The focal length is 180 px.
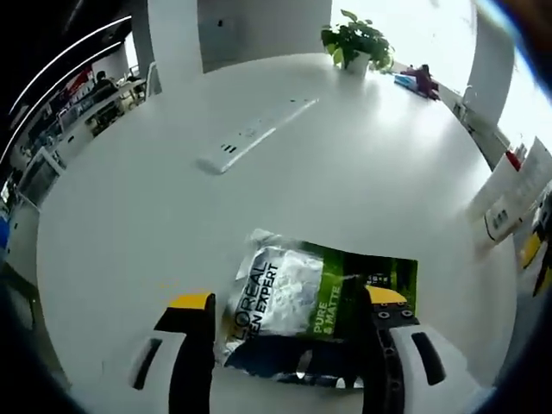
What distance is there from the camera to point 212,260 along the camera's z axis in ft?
0.47

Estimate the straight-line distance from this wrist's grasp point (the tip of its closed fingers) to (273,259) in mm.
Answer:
19

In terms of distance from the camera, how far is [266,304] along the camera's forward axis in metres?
0.12

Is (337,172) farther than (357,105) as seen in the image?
No

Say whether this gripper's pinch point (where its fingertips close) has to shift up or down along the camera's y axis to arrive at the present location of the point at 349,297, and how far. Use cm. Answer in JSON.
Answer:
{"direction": "down", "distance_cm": 1.9}

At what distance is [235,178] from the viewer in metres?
0.20

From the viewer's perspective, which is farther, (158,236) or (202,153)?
(202,153)

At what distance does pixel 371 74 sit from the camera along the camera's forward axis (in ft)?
2.34

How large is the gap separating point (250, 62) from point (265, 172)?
2.921 ft

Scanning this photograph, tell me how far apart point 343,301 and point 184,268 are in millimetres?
133

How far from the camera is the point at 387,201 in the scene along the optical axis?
18.1cm

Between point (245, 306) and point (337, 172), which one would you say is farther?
point (337, 172)

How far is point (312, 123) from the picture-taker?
0.905ft

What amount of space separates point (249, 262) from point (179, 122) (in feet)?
1.03

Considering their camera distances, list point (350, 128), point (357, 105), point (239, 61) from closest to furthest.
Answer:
1. point (350, 128)
2. point (357, 105)
3. point (239, 61)

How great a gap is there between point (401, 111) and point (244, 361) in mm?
589

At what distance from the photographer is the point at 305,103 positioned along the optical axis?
33.3cm

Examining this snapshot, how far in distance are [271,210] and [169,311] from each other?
123mm

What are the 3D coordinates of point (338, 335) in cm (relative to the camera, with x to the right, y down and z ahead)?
(4.2, 9.3, 10.2)

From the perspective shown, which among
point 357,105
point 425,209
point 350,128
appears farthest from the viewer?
point 357,105

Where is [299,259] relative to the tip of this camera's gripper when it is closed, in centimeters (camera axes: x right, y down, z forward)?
(1.8, -0.9, 1.7)

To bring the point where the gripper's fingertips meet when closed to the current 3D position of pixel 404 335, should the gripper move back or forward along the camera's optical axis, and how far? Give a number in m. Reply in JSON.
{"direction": "back", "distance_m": 0.082}

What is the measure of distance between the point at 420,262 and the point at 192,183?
0.26 metres

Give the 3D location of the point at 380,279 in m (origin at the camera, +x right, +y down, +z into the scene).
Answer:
(0.085, 0.061, 0.129)

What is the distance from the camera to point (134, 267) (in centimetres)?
13.0

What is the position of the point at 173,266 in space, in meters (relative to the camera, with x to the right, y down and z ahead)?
(-0.094, 0.053, 0.135)

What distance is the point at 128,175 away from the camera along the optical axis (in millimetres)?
208
